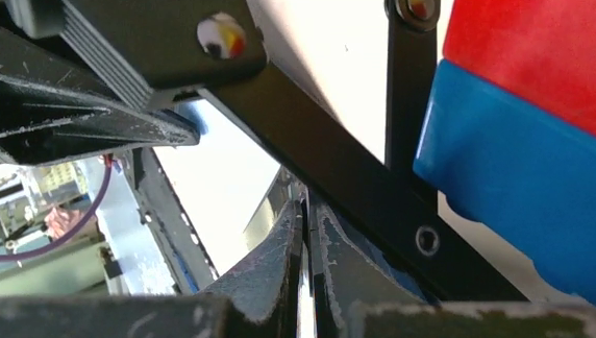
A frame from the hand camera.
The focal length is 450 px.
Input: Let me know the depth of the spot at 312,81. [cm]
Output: It's about 14.1 centimetres away.
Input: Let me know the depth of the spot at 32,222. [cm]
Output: It's about 325.3 centimetres away.
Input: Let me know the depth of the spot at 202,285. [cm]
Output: It's about 35.9 centimetres away.
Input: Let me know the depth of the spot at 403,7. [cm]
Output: It's about 7.6 centimetres away.
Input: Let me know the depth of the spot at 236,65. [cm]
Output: It's about 6.2 centimetres away.
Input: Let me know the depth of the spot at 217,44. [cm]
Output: It's about 6.1 centimetres away.
